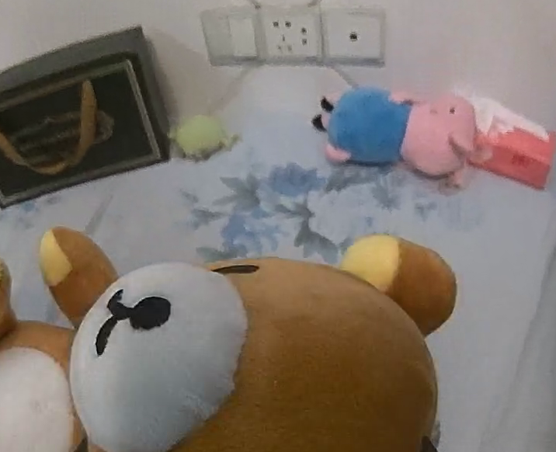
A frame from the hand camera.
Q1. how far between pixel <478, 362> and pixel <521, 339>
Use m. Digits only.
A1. 0.054

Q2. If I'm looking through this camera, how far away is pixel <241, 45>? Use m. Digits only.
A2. 0.663

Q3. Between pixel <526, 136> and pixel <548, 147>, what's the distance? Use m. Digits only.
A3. 0.033

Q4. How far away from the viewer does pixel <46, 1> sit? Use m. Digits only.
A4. 0.652

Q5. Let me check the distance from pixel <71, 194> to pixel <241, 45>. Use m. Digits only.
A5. 0.325

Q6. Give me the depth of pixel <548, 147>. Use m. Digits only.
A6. 0.551

